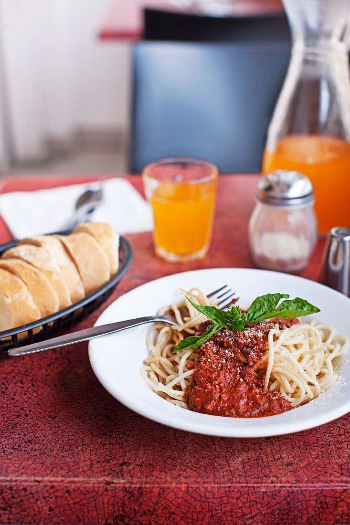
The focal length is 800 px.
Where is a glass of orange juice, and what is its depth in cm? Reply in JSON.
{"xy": [181, 206], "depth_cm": 78.7}
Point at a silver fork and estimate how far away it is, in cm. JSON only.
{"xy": [113, 327], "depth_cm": 60.1}
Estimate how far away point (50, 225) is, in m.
0.855
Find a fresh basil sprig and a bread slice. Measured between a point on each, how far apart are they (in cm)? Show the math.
Fresh basil sprig: at (248, 318), depth ~ 60.3 cm
Bread slice: at (61, 262), depth ~ 65.8 cm
Gap across the image ~ 15.4 cm
Depth gap = 65.8 - 60.3 = 5.5 cm
Distance = sqrt(gap across the image**2 + depth gap**2) = sqrt(15.4**2 + 5.5**2) = 16.4 cm
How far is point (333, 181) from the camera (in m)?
0.801
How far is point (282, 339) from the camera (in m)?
0.601
